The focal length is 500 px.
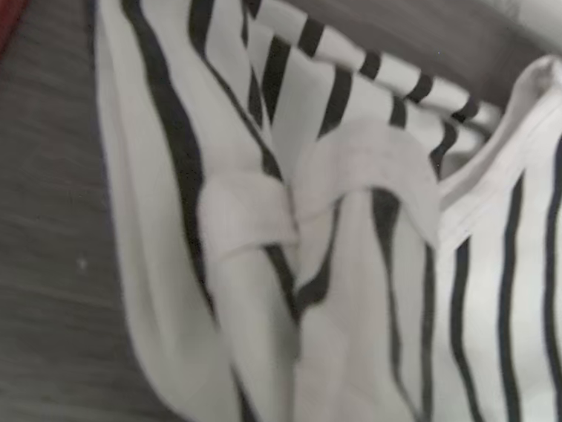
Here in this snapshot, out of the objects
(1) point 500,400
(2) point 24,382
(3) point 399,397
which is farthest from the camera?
(1) point 500,400

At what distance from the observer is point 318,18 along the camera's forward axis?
149 mm

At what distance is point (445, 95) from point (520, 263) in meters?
0.057

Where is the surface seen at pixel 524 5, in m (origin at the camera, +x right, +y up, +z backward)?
(0.095, 0.075, -0.176)

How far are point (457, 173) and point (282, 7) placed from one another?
7.2cm

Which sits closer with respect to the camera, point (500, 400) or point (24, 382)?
point (24, 382)

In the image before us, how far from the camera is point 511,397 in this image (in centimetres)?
15.3

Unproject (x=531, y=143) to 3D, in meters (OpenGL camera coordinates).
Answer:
(0.087, 0.022, -0.160)

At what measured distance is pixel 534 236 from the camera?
0.518 ft

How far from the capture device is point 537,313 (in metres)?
0.156

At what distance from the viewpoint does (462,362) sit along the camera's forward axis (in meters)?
0.149

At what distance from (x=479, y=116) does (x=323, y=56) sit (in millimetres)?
58

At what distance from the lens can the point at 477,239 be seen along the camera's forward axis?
152mm

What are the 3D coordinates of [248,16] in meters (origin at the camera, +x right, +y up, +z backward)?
(-0.008, 0.051, -0.136)

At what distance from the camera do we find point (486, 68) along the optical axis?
0.550 ft

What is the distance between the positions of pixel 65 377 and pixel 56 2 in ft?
0.265

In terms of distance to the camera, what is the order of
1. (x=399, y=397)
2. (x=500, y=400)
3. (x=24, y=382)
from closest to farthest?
(x=399, y=397) → (x=24, y=382) → (x=500, y=400)

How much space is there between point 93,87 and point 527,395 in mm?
151

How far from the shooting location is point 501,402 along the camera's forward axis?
0.153 meters

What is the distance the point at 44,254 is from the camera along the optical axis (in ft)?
0.403

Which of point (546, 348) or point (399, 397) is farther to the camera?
point (546, 348)
